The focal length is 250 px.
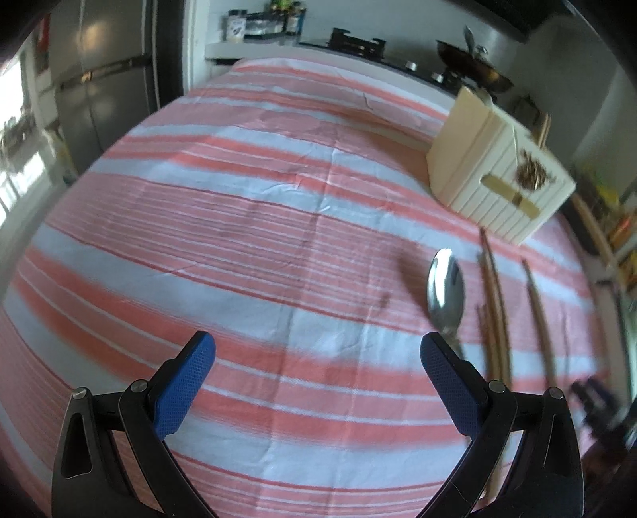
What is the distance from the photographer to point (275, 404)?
117 mm

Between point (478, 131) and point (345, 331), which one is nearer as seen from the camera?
point (345, 331)

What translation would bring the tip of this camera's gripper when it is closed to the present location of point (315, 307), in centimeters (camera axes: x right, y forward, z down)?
(0.0, 2.4, -0.7)

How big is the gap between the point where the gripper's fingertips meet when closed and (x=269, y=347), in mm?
31

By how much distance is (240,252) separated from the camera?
0.17 meters

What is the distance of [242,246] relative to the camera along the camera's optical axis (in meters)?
0.17

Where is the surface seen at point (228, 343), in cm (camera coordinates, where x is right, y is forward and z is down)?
(-5.1, 13.1, 4.6)

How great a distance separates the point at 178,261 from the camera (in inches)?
5.95

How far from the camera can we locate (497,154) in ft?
0.56

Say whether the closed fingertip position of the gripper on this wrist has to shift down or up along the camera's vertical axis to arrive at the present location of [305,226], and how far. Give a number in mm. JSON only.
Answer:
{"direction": "up", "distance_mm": 63}

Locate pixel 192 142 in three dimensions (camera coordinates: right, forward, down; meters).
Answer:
(-0.137, 0.222, -0.133)

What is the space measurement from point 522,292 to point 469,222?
10.4 cm

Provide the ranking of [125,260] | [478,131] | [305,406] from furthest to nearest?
[478,131]
[125,260]
[305,406]

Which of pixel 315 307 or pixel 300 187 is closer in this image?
pixel 315 307

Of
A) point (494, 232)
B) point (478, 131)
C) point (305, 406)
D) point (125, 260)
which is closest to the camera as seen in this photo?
point (305, 406)

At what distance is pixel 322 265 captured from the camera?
0.17 m

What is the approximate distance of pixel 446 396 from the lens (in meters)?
0.07

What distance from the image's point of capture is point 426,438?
0.12 metres

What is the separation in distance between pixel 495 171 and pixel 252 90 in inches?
15.15

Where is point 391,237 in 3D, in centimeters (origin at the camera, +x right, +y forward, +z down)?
(6.3, 20.0, -2.2)

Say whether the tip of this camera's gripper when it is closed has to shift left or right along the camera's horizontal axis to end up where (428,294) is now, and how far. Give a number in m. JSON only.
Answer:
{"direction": "right", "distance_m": 0.079}

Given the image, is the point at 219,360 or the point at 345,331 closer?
the point at 219,360

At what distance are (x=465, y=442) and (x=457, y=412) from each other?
0.341 feet

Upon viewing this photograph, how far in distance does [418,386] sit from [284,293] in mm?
108

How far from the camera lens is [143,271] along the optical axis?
140 millimetres

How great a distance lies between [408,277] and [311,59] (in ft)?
1.88

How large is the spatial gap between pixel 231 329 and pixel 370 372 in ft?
0.29
